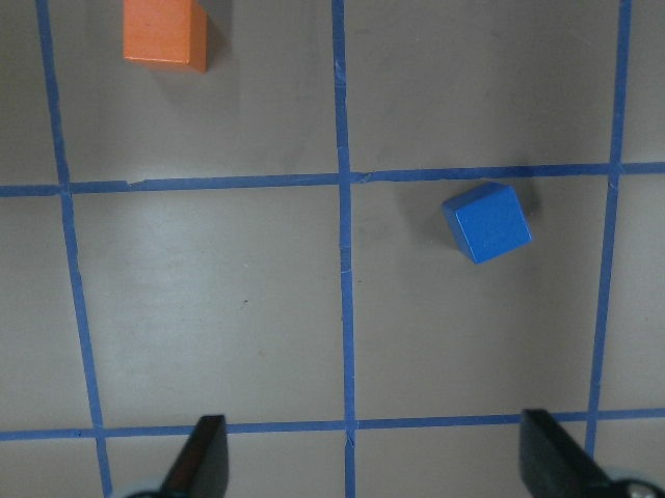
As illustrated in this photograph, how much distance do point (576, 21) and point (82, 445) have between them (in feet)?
1.937

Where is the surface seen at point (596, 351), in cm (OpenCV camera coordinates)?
(25.1, 9.6, 45.9)

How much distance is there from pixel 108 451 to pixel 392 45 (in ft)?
1.514

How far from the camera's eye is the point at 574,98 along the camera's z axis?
16.10 inches

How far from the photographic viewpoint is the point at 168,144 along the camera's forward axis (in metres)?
0.414

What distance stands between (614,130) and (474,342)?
22.4 cm

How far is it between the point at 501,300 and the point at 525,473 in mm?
321

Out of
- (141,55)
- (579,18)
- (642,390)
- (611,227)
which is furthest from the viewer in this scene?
(642,390)

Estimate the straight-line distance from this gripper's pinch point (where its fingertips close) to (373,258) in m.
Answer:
0.282

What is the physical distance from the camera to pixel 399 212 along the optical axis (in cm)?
42.8

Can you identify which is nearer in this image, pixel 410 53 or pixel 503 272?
pixel 410 53

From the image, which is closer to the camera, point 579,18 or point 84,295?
point 579,18

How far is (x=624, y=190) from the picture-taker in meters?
0.426

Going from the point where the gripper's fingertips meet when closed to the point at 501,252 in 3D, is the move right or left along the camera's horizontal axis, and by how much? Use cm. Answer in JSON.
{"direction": "right", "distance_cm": 12.0}

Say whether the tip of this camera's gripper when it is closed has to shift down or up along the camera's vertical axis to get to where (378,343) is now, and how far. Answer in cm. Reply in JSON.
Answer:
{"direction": "down", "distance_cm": 3.0}

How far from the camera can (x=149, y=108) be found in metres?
0.408

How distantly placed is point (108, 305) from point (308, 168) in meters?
0.222

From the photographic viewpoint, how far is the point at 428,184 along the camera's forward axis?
423mm

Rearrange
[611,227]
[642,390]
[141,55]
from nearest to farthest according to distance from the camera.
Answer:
[141,55], [611,227], [642,390]

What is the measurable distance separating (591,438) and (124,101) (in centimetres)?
54.0

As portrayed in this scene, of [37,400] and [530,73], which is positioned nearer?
[530,73]

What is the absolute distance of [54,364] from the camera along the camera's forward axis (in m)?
0.454

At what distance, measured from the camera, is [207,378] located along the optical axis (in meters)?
0.460

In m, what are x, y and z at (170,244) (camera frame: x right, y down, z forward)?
(-0.146, -0.006, 0.432)

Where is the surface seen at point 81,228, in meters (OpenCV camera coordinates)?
(-0.224, -0.020, 0.428)

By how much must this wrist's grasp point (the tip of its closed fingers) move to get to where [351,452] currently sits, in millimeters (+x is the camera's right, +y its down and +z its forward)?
(6, 144, 319)

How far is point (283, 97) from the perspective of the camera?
1.334ft
